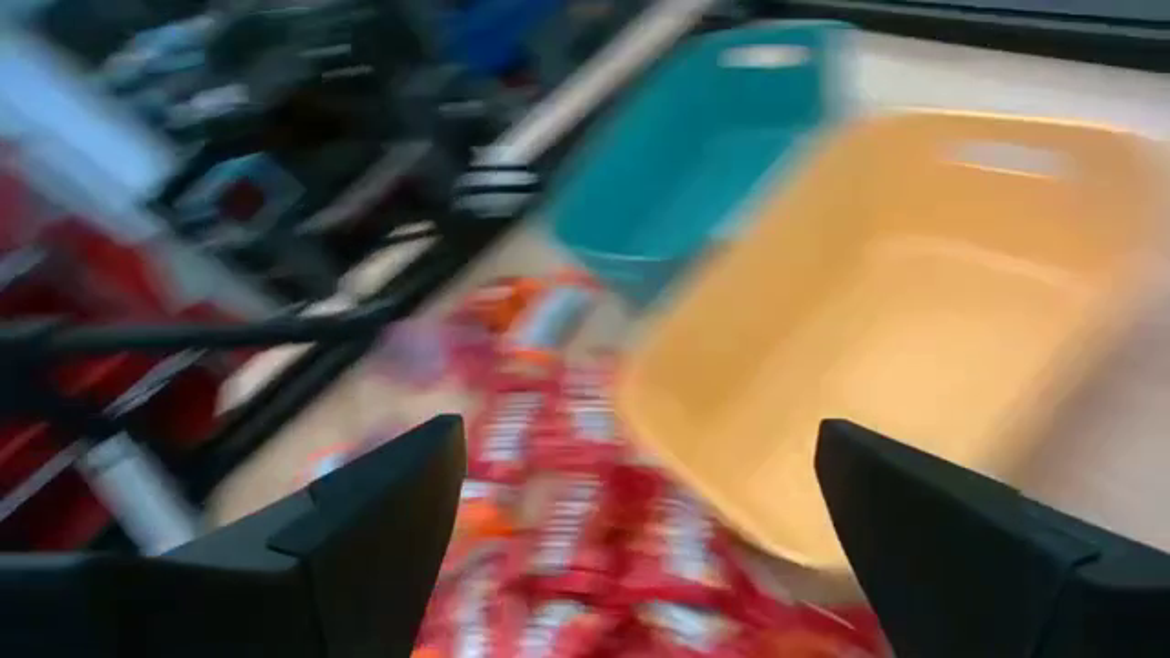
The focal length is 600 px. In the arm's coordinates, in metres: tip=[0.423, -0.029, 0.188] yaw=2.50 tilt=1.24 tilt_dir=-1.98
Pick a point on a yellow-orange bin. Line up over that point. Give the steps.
Yellow-orange bin: at (911, 304)
Going straight down, the gripper lands: below the image
Offset right in the image ~ 0.069 m
Offset up in the image ~ 0.166 m
Image right, in the arm's axes = (cos(yaw), sin(yaw)) = (cos(2.50), sin(2.50)) = (-0.801, 0.598)
Image up, in the arm's axes = (-sin(yaw), cos(yaw)) = (-0.598, -0.801)
Move = offset right * image right + offset up * image up = 0.069 * (-0.801, 0.598) + 0.166 * (-0.598, -0.801) = (-0.155, -0.092) m
Target = tip + move = (0.423, -0.029) + (-0.155, -0.092) = (0.268, -0.121) m
Distance to move = sqrt((-0.155)**2 + (-0.092)**2) = 0.180 m
Already lined up (within 0.02 m)? 0.180 >= 0.02, so no
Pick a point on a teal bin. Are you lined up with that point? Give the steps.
Teal bin: at (704, 134)
Going straight down, the gripper lands: below the image
Offset right in the image ~ -0.001 m
Offset up in the image ~ 0.384 m
Image right, in the arm's axes = (cos(yaw), sin(yaw)) = (cos(2.50), sin(2.50)) = (-0.801, 0.598)
Image up, in the arm's axes = (-sin(yaw), cos(yaw)) = (-0.598, -0.801)
Move = offset right * image right + offset up * image up = -0.001 * (-0.801, 0.598) + 0.384 * (-0.598, -0.801) = (-0.229, -0.308) m
Target = tip + move = (0.423, -0.029) + (-0.229, -0.308) = (0.194, -0.337) m
Distance to move = sqrt((-0.229)**2 + (-0.308)**2) = 0.384 m
Lined up (within 0.02 m)? 0.384 >= 0.02, so no
